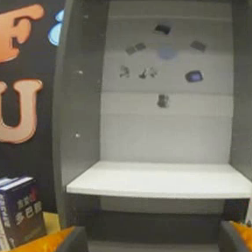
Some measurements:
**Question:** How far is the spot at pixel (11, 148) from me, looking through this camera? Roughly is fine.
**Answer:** 1.05 meters.

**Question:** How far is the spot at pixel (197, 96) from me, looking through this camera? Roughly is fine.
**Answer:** 0.81 meters.

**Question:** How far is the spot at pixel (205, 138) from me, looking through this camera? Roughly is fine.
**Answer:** 0.82 meters.

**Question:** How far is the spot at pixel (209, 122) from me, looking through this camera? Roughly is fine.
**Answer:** 0.81 meters.

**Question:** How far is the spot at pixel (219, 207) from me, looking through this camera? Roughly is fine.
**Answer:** 0.81 meters.

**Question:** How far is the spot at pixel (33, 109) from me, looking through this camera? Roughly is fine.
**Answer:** 1.02 meters.

